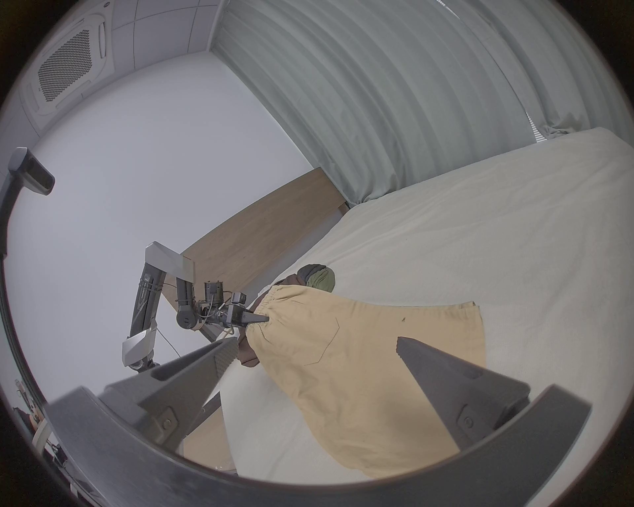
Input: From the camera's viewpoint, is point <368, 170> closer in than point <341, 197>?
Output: Yes.
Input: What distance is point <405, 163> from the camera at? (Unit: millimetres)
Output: Roughly 993 millimeters.
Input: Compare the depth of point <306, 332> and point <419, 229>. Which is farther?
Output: Point <419, 229>.
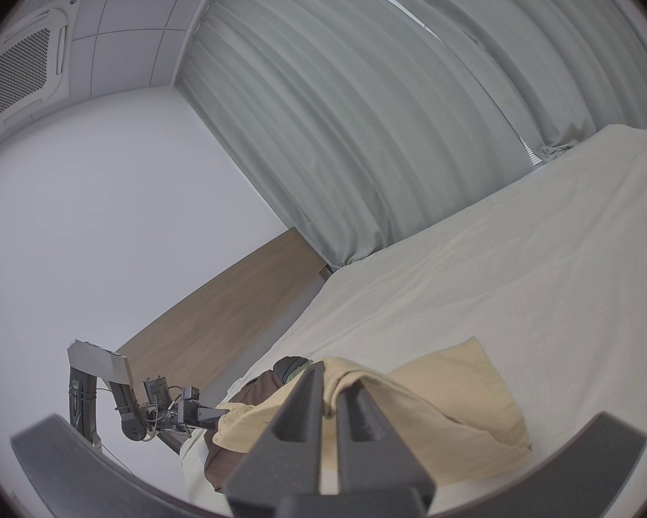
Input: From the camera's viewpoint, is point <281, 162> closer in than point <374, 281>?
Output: No.
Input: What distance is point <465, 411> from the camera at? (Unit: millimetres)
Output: Roughly 197 millimeters.
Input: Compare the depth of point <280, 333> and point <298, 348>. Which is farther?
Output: Point <280, 333>.
